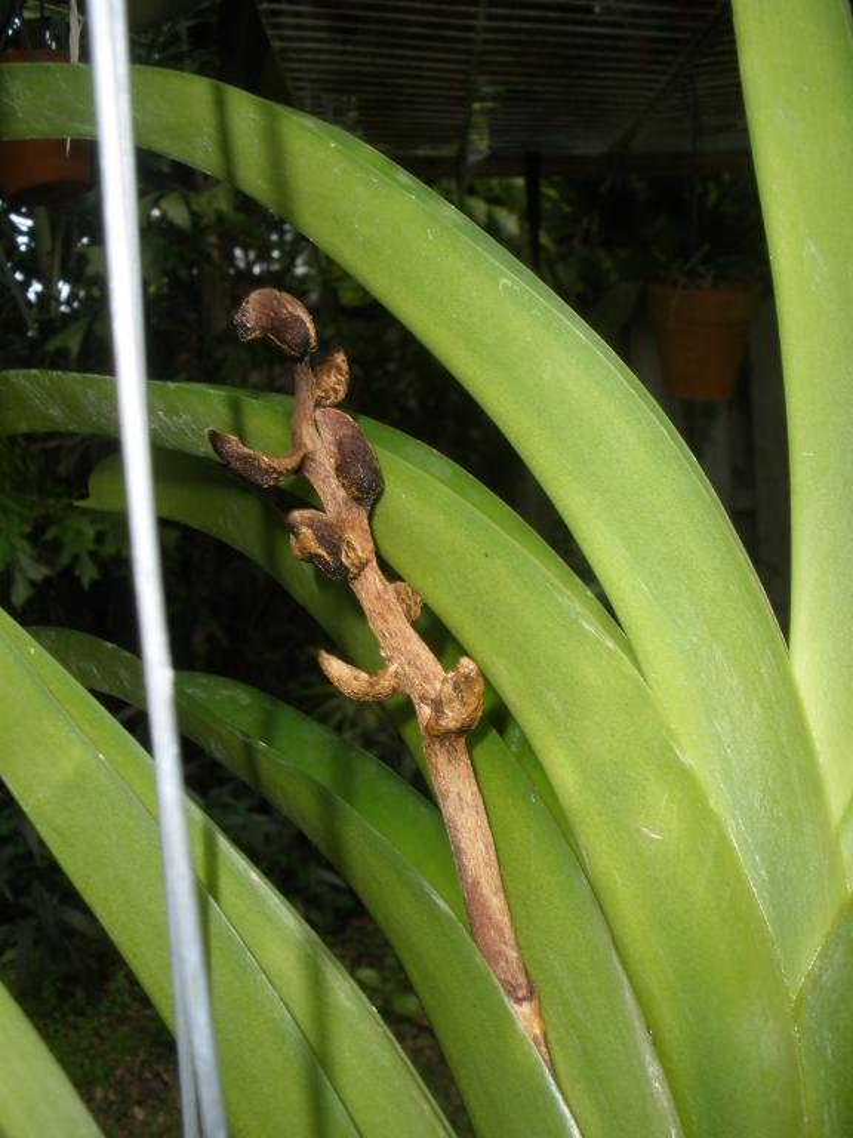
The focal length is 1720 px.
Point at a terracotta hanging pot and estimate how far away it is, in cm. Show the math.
Pixel: (702, 337)
Edge pixels: (699, 400), (705, 289)
Size in pixels = √((705 − 699)² + (400 − 289)²) = 111 px
Actual size ≈ 12.0 cm
Distance = focal length × actual size ÷ size in pixels = 1720 × 12.0 ÷ 111 = 185.9 cm
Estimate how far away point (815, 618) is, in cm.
65.4
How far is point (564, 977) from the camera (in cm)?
64.7
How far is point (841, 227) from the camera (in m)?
0.655
